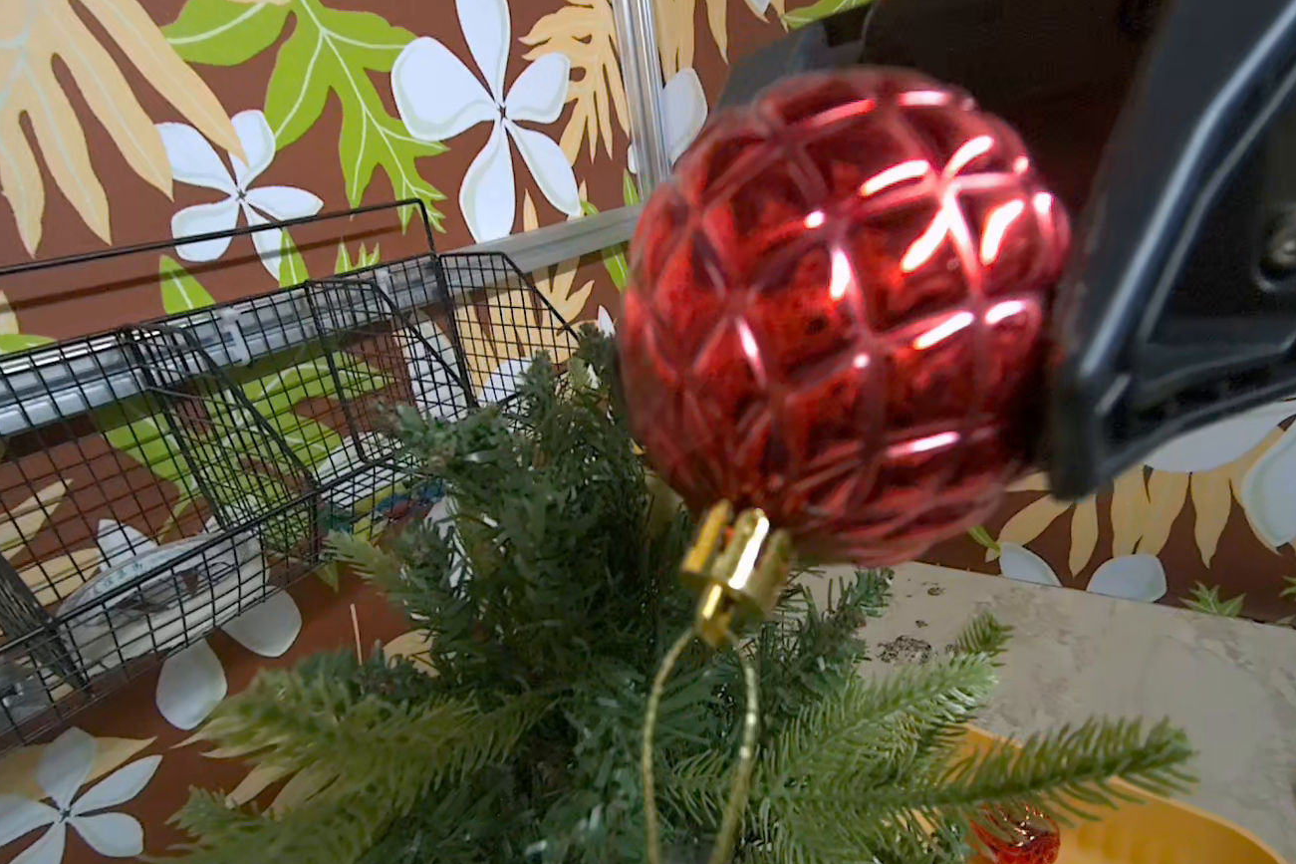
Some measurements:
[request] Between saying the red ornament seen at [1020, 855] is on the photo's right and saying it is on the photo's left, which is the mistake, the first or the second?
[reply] The second.
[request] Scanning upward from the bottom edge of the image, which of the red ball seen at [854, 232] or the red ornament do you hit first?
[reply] The red ornament.
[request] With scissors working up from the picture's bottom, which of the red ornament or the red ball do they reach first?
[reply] The red ornament.
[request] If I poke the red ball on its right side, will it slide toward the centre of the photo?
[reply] Yes.
